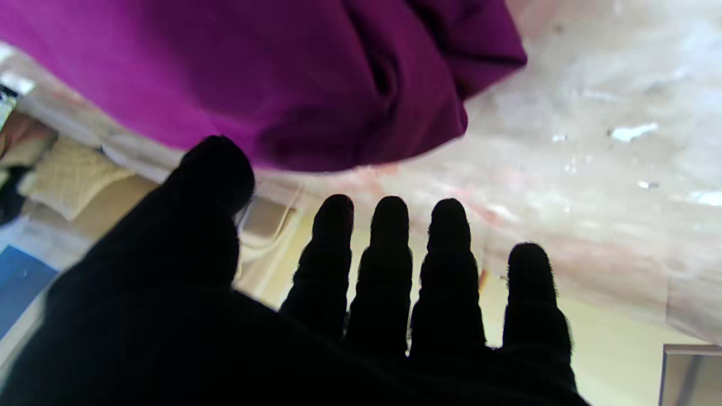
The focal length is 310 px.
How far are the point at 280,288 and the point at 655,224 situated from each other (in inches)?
23.45

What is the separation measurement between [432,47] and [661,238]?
0.198 m

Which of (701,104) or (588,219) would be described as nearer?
(701,104)

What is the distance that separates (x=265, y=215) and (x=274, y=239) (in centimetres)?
6.4

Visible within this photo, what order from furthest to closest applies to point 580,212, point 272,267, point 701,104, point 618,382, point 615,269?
point 272,267, point 618,382, point 615,269, point 580,212, point 701,104

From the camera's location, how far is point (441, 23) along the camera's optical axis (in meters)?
0.103

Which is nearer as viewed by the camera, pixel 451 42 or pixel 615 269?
pixel 451 42

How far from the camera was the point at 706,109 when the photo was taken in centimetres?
9.5

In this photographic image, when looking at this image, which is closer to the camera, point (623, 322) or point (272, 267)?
point (623, 322)

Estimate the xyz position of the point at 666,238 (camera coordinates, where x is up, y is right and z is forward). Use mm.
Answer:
(-24, 185, 185)

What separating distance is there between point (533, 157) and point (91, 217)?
96.1 centimetres

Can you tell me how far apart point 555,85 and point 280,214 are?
65.2 centimetres

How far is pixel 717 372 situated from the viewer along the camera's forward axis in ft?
1.177

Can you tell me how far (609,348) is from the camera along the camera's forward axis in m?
0.413

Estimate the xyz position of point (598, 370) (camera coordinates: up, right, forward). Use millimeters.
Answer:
(-232, 316, 410)

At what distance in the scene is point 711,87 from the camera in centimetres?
8.8

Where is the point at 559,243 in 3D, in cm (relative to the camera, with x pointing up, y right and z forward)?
(-3.9, 17.2, 26.9)

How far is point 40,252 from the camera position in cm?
70.7

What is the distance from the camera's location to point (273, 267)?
658mm

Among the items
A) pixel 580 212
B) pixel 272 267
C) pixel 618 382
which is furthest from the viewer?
pixel 272 267

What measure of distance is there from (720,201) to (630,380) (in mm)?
395

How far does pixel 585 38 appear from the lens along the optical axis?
0.091 meters

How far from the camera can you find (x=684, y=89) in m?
0.091
